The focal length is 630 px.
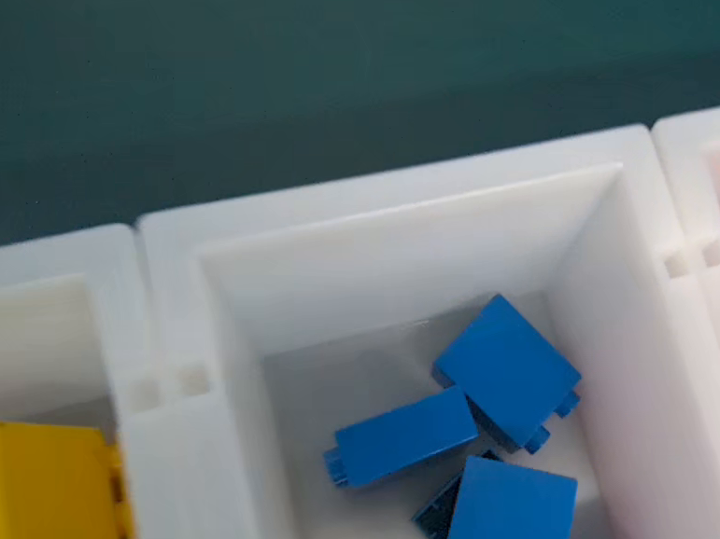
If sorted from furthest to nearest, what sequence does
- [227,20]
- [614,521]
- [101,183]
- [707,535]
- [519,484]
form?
[227,20]
[101,183]
[614,521]
[519,484]
[707,535]

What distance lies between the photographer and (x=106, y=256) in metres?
0.151

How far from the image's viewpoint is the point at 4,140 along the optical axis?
25.0 centimetres

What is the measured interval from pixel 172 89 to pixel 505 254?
0.451 ft

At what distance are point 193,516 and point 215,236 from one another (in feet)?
0.188

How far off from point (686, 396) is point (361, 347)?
109mm

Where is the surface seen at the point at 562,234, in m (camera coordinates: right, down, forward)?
(0.060, -0.009, 0.180)

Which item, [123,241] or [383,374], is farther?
[383,374]

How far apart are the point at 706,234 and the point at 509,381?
0.075 m

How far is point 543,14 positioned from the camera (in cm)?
26.4

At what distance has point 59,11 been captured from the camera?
26.7 centimetres

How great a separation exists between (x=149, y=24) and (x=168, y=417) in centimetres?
17.0

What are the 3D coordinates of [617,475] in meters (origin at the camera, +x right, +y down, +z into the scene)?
(0.081, 0.061, 0.181)

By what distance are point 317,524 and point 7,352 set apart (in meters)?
0.092

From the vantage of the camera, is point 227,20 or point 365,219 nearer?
point 365,219

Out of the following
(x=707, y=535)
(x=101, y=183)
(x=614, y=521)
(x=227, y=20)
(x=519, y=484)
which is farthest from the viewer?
(x=227, y=20)

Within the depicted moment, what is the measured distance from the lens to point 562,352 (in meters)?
0.204

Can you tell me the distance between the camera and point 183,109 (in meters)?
0.252

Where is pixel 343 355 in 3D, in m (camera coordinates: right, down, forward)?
(-0.004, 0.028, 0.214)

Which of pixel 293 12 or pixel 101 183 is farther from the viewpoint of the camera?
pixel 293 12

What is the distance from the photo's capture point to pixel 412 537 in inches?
7.58

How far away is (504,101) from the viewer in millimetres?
250

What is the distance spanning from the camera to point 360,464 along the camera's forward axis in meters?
0.185
